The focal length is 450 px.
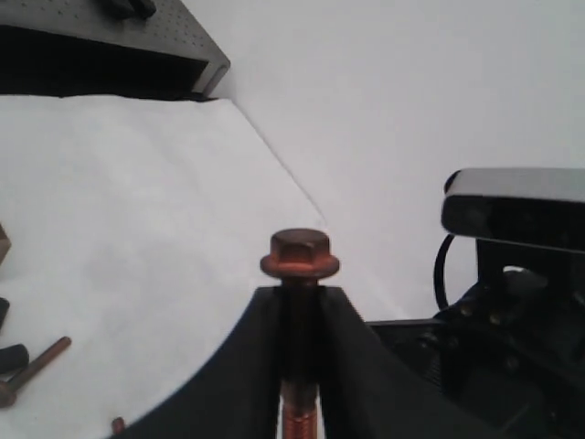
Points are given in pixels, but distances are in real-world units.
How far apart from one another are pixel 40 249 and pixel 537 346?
1.352 feet

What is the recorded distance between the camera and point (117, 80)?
27.10 inches

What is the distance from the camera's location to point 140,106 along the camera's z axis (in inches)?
26.90

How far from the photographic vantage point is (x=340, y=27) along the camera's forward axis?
761mm

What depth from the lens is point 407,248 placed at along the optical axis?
780 millimetres

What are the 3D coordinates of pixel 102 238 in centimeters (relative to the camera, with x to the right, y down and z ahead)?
(-20.1, 4.1, 48.0)

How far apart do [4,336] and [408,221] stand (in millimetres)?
596

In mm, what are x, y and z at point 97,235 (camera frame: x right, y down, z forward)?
(-206, 37, 477)

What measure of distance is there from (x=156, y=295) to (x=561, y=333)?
0.396m

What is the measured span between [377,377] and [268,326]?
0.027m

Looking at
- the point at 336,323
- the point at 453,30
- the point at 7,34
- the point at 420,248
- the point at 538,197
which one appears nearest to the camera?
the point at 336,323

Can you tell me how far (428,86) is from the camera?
713 mm

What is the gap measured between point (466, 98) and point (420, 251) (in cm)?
25.8

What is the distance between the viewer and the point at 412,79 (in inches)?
28.43

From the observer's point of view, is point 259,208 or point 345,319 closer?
point 345,319

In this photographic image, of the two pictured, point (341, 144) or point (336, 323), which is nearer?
point (336, 323)

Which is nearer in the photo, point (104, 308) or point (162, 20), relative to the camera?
point (104, 308)

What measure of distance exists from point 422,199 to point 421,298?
173 mm

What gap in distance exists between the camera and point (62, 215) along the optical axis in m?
0.465

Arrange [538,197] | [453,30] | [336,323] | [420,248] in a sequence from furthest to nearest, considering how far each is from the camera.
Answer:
1. [420,248]
2. [453,30]
3. [538,197]
4. [336,323]

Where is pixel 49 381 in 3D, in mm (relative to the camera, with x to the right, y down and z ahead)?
(-191, 143, 357)

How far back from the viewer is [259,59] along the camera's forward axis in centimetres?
84.9

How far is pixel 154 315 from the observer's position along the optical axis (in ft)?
1.519
